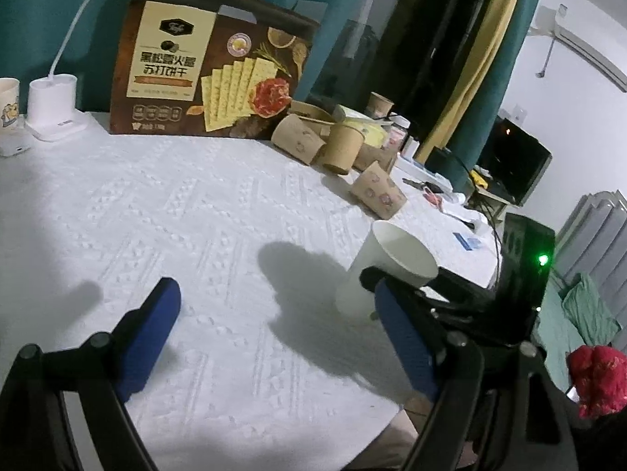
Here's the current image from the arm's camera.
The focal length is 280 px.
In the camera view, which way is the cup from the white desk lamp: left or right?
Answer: Right.
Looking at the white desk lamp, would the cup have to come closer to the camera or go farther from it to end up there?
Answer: Closer.
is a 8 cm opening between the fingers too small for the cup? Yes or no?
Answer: No.
